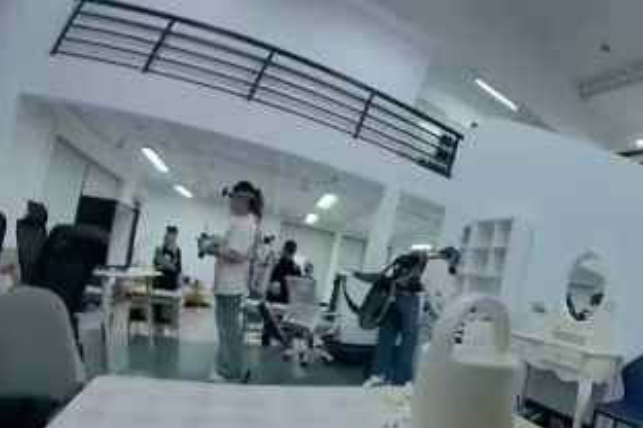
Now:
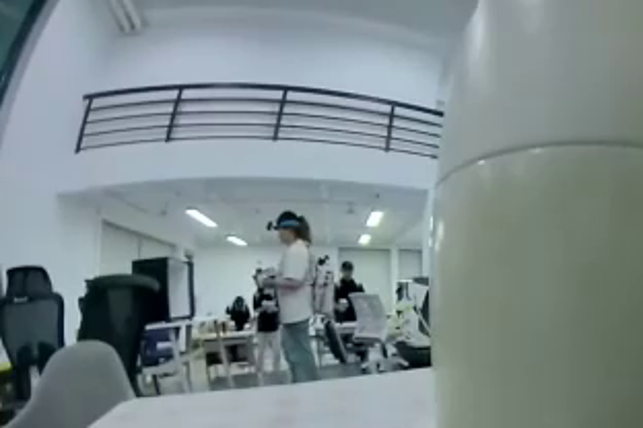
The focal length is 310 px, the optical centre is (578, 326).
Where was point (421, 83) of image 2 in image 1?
[403, 75]
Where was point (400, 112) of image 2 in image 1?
[378, 101]
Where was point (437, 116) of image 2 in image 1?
[413, 114]
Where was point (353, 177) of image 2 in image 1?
[316, 157]
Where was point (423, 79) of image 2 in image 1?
[406, 72]
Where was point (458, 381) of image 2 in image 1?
out of view
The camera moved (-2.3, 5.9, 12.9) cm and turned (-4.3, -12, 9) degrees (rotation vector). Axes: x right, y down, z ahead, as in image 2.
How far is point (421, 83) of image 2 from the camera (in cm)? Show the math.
In image 1: (403, 75)
Lens distortion: too large to triangulate
Depth ~ 380.2 cm
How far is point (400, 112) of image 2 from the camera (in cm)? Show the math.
In image 1: (378, 101)
Lens distortion: too large to triangulate
Depth ~ 365.5 cm
